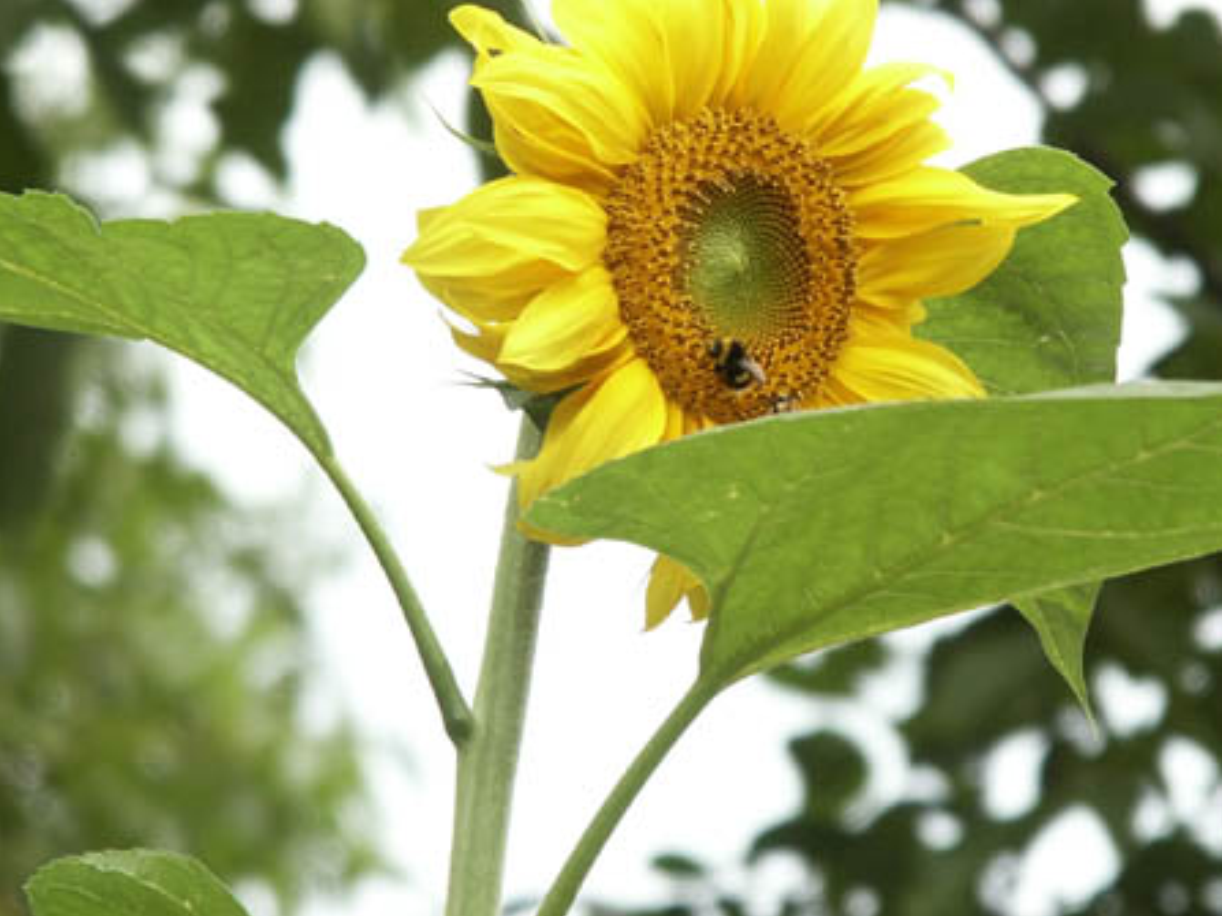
Input: How much jaw opening does the flower center disc at <731, 263> require?
Output: ~7 cm
Input: Which one is closer up, the green leaf at <982, 499> or the yellow petal at <941, 203>?
Output: The green leaf
